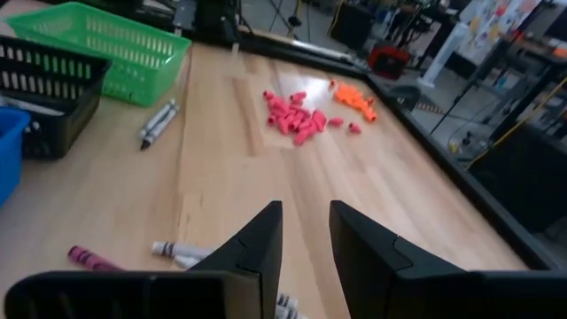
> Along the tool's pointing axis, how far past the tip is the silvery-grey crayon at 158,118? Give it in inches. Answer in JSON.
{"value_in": 8.3}
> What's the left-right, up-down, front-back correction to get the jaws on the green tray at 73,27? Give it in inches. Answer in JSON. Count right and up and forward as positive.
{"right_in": -10.9, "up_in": 3.5, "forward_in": 12.0}
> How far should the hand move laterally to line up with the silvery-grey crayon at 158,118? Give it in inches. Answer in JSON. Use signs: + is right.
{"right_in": -5.7}
